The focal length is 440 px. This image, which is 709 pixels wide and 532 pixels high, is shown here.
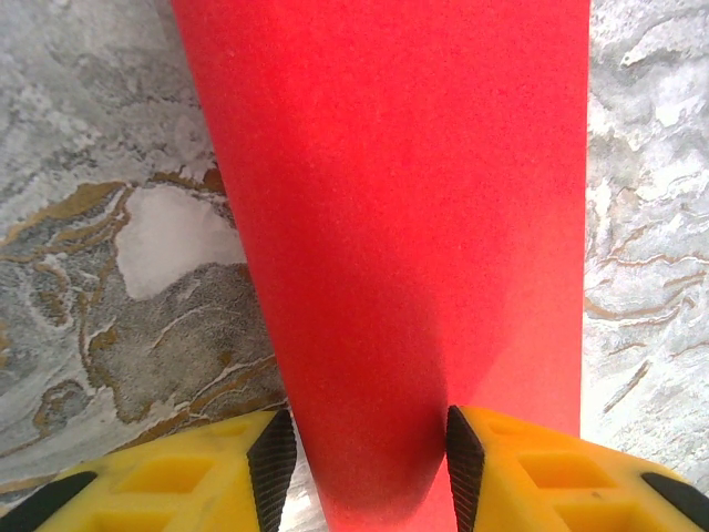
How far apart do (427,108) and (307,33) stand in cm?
2.5

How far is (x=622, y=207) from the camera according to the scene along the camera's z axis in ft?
0.39

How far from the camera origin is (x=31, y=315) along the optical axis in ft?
0.22

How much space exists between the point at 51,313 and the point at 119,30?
4.4 cm

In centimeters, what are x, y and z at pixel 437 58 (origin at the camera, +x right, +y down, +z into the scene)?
(1.4, -3.7, 7.7)

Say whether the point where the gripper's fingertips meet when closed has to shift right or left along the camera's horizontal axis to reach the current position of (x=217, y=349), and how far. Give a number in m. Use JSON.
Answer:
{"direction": "left", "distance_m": 0.028}

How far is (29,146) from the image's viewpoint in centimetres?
6.1

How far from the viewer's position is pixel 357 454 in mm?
90

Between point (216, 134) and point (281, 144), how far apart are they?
0.01 meters

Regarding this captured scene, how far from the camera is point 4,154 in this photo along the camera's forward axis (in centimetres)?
6.0

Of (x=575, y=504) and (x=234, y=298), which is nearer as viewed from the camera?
(x=575, y=504)

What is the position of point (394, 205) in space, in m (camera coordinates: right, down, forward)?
(0.006, -0.011, 0.080)

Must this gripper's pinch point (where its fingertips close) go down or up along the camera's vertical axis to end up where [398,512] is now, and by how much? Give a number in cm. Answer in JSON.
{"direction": "down", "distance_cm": 2.3}

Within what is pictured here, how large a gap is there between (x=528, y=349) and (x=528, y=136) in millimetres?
54

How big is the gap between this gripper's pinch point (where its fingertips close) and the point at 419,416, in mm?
12

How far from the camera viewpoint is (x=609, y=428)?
149 mm

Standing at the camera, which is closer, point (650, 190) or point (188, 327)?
point (188, 327)

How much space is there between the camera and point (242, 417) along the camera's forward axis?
0.08 metres

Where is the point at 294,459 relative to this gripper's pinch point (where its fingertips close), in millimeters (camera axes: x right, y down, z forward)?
(-16, 8, 4)

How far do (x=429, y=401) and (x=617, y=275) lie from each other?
0.07 m

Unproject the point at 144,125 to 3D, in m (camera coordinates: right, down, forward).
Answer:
(-0.033, -0.022, 0.066)

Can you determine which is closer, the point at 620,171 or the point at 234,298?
the point at 234,298

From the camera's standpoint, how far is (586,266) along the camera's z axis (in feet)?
0.39

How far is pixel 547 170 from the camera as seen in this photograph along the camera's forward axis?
0.328ft

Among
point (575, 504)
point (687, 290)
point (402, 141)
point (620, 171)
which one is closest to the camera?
point (575, 504)

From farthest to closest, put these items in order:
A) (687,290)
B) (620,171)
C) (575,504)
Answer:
(687,290)
(620,171)
(575,504)
